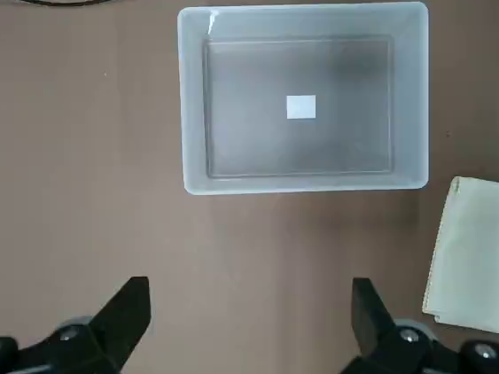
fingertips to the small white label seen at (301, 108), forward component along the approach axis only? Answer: Projected onto the approach axis, the distance from the fingertips to the small white label seen at (301, 108) comes to 41 cm.
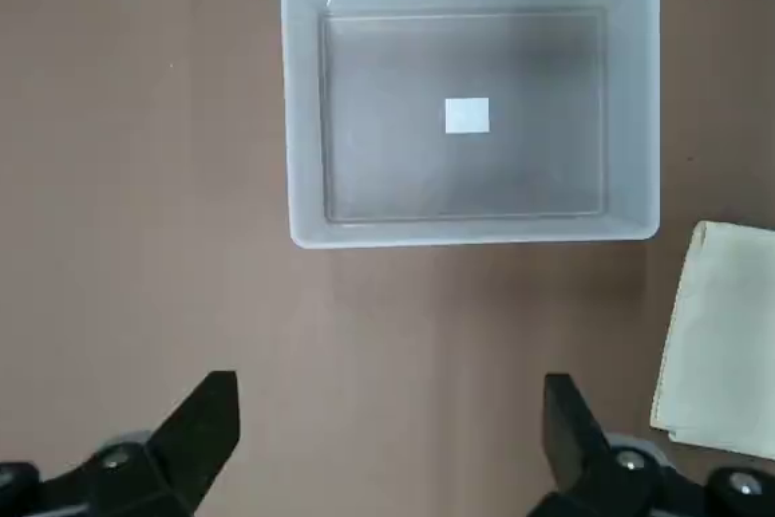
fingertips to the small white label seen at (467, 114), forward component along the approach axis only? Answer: Projected onto the approach axis, the distance from the fingertips to the small white label seen at (467, 114) comes to 41 cm.
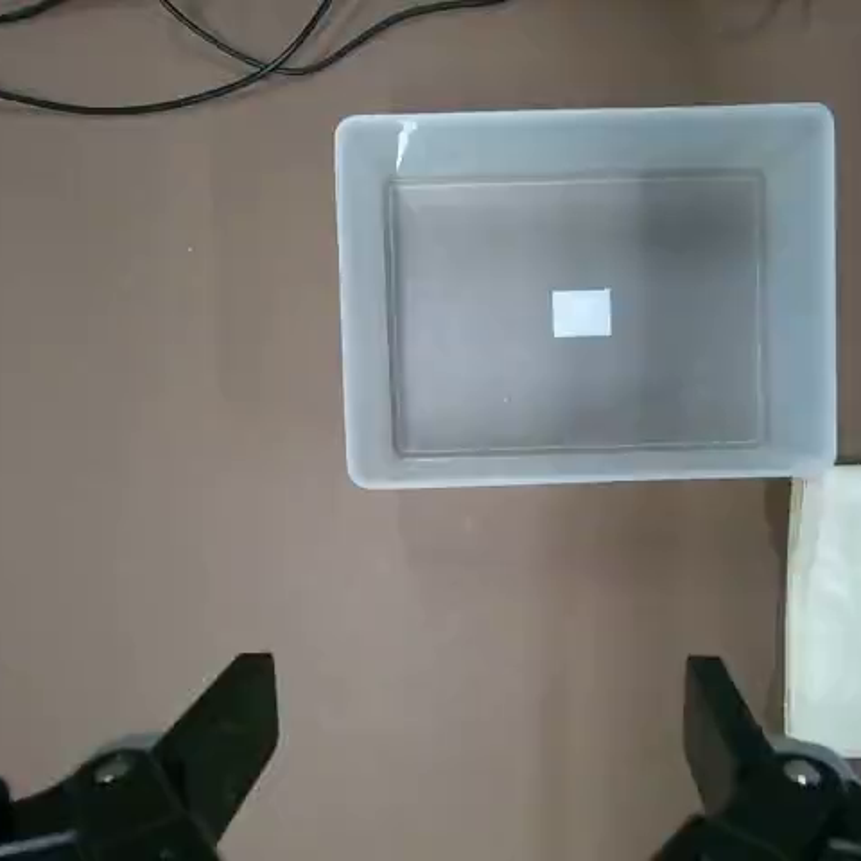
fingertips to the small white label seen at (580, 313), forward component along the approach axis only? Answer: Projected onto the approach axis, the distance from the fingertips to the small white label seen at (580, 313) comes to 41 cm.
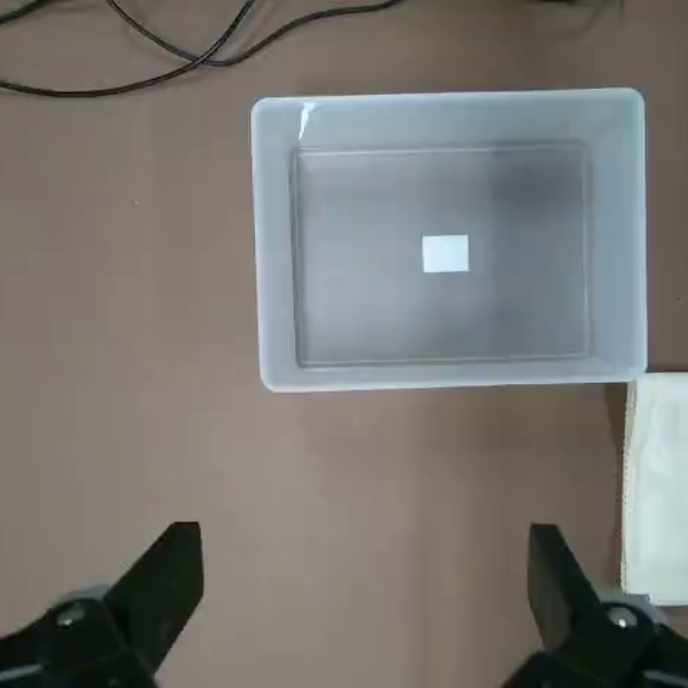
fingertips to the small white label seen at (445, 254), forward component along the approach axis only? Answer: Projected onto the approach axis, the distance from the fingertips to the small white label seen at (445, 254) comes to 42 cm.
